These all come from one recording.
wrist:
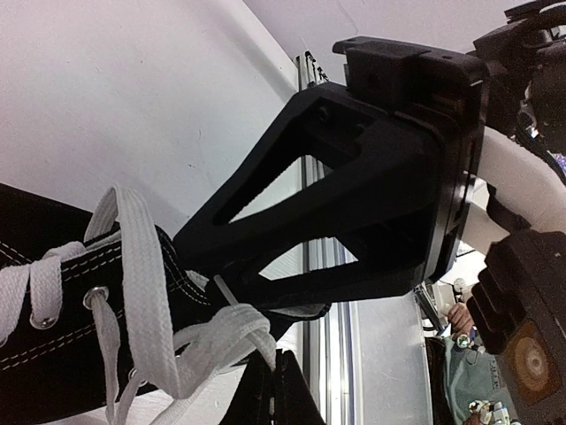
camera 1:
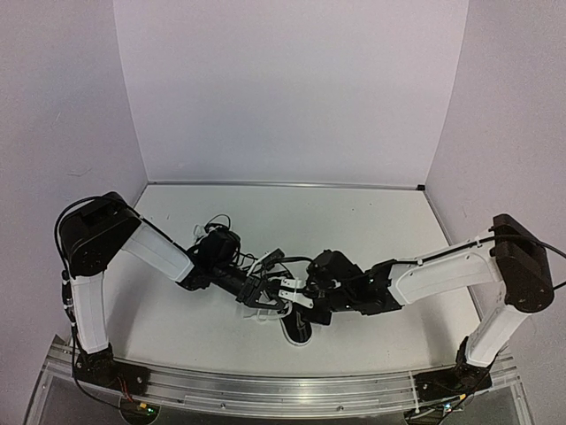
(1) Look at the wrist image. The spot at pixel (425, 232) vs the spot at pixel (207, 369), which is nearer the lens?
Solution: the spot at pixel (207, 369)
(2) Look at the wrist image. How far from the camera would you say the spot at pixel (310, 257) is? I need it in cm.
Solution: 29.7 cm
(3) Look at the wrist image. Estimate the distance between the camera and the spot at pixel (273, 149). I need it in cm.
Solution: 10.6 cm
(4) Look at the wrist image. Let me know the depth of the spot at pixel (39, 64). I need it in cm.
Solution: 12.0 cm
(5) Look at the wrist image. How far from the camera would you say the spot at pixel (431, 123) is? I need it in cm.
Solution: 7.8 cm
